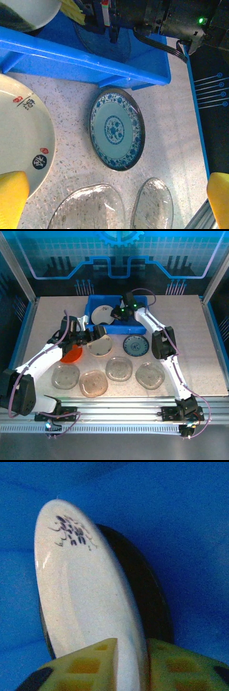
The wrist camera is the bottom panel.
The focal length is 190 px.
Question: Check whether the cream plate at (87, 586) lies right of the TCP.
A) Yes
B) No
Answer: B)

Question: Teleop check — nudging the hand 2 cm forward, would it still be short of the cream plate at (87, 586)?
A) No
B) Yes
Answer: B)

